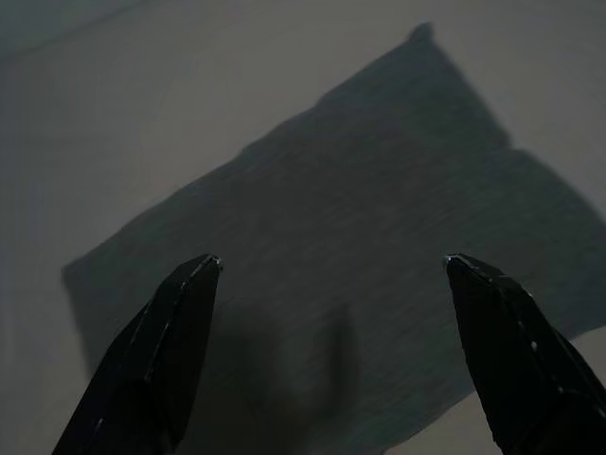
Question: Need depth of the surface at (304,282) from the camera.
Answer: Around 26.1 centimetres.

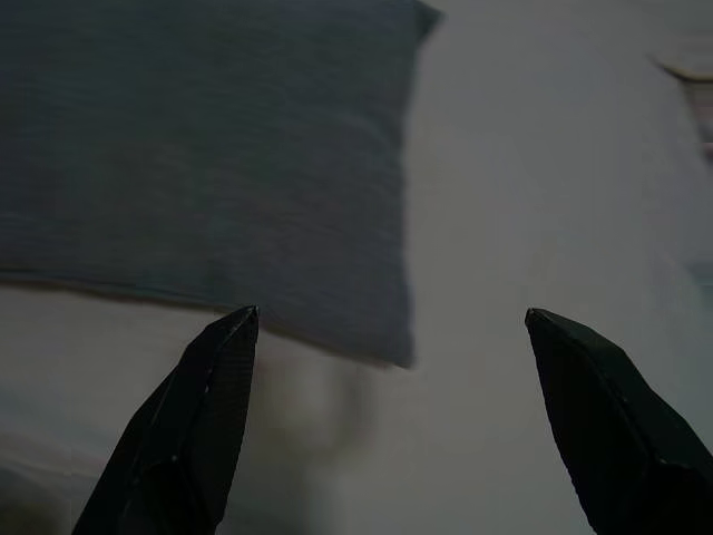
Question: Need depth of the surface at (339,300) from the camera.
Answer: Around 27.3 centimetres.

